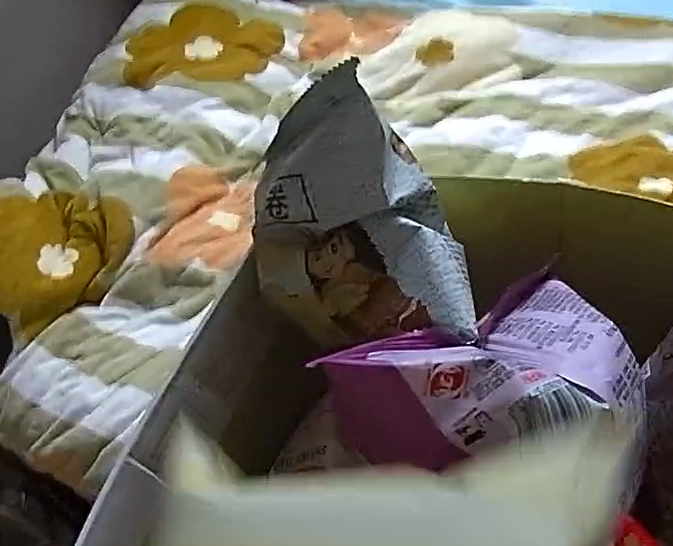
depth of the surface at (x=493, y=146)
(in metres) Round it.
=> 0.77 m
I'd like the distance from the camera to the surface at (x=129, y=63). (in metres) Round it.
=> 1.01 m
Tell me whether the surface at (x=137, y=509) is closer to the camera than the surface at (x=452, y=17).
=> yes
Work out how far the surface at (x=229, y=173) is from the surface at (x=129, y=63). (in metres) Round it.
=> 0.36 m
Quick one: depth of the surface at (x=193, y=92), in metres? Round it.
=> 0.96 m
Estimate the distance from the camera to the surface at (x=229, y=173). (in metres) Round it.
=> 0.88 m
Estimate how far from the lens the surface at (x=117, y=71) is. (in metres) Round it.
=> 1.00 m
